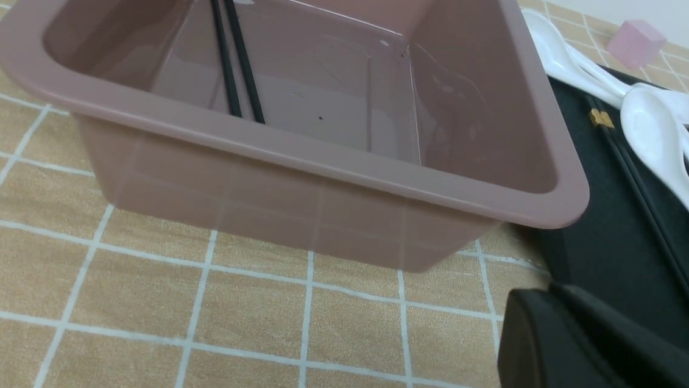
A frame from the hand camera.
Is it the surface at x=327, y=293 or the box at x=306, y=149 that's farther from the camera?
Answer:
the surface at x=327, y=293
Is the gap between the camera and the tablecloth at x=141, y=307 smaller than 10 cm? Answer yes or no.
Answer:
no
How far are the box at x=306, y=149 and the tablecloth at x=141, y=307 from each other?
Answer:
10.0 cm
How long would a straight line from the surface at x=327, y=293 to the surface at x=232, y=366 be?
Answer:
5.7 cm
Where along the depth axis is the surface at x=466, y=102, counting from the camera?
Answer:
32.3 cm
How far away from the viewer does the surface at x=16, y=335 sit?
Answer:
19.9 cm
